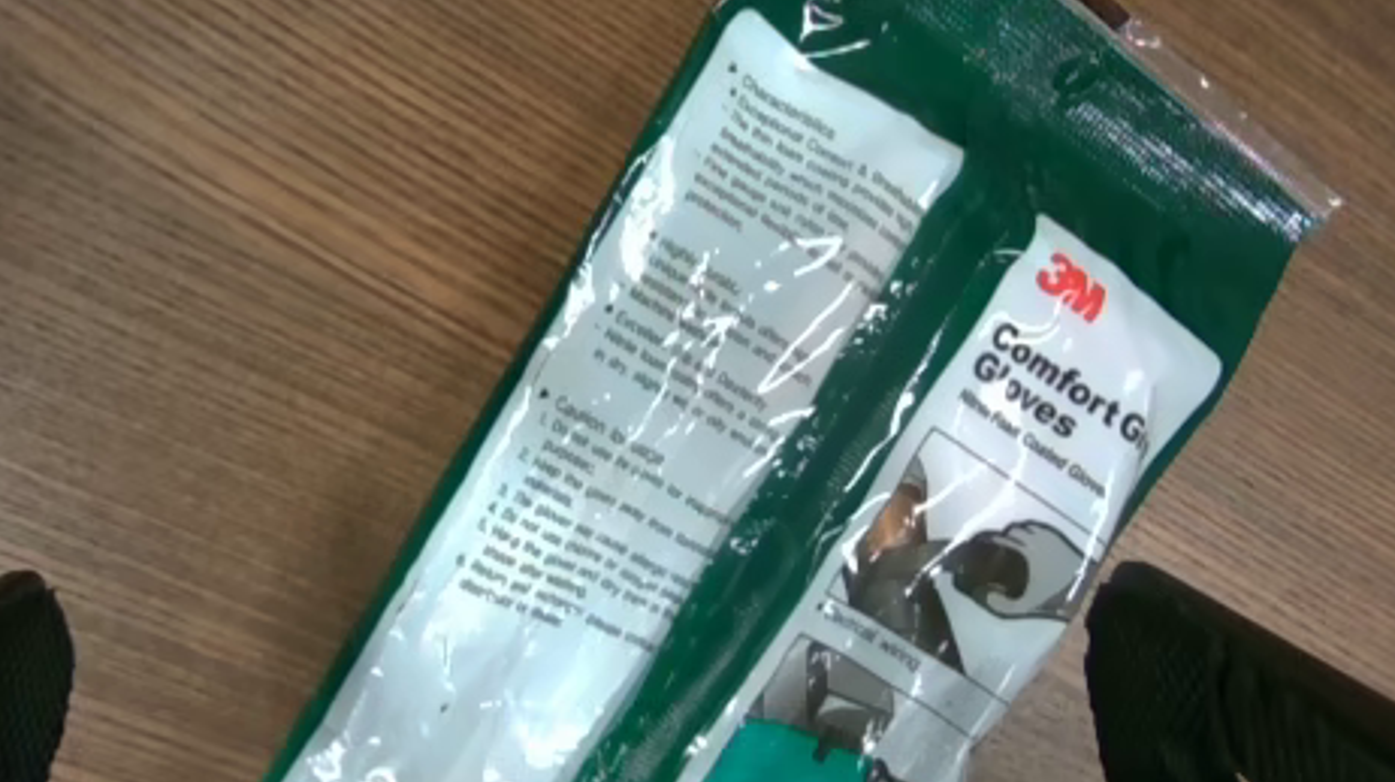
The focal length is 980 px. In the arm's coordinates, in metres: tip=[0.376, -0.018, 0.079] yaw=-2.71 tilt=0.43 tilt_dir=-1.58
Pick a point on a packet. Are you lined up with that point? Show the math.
Packet: at (868, 372)
Where the gripper would land: (485, 443)
Error right in the image ≈ 0.073 m
Error up in the image ≈ 0.012 m
Image right, in the arm's axes = (cos(yaw), sin(yaw)) = (cos(-2.71), sin(-2.71)) = (-0.908, -0.418)
Image up, in the arm's axes = (-sin(yaw), cos(yaw)) = (0.418, -0.908)
Move = error right × image right + error up × image up = 0.073 × (-0.908, -0.418) + 0.012 × (0.418, -0.908) = (-0.061, -0.041) m
Target = tip + move = (0.376, -0.018) + (-0.061, -0.041) = (0.315, -0.059) m
Length of the move = √((-0.061)² + (-0.041)²) = 0.073 m
Lined up (within 0.02 m)? 0.073 ≥ 0.02, so no
